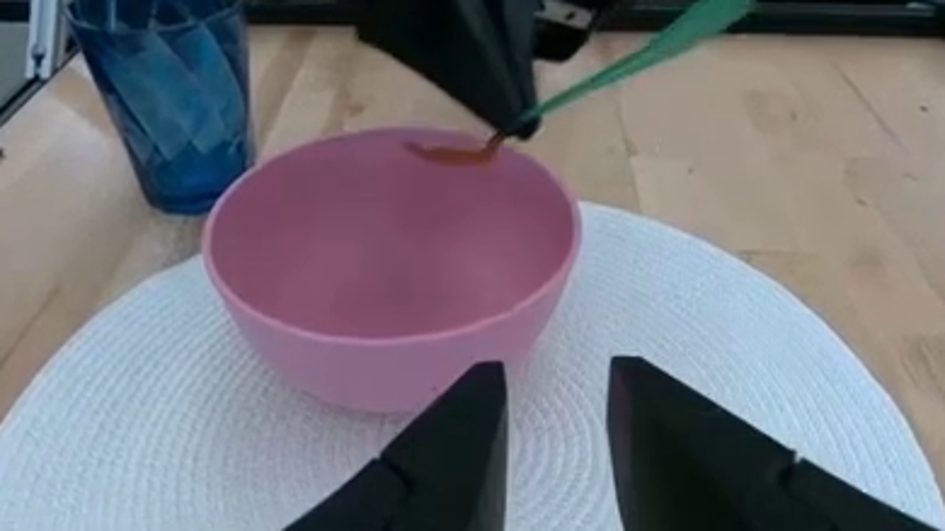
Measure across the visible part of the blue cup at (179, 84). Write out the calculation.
Actual span ~ 7.7 cm
Endpoints: (111, 115), (248, 54)
Apparent span = sqrt((248 - 111)**2 + (115 - 54)**2) = 150 px
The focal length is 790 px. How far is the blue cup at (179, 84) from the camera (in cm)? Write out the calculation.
Depth = focal length * actual span / apparent span = 790 * 7.7 / 150 = 40.6 cm
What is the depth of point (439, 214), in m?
0.383
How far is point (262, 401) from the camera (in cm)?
33.1
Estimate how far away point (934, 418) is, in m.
0.331
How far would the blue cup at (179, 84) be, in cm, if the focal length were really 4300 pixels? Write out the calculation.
Depth = focal length * actual span / apparent span = 4300 * 7.7 / 150 = 220.7 cm
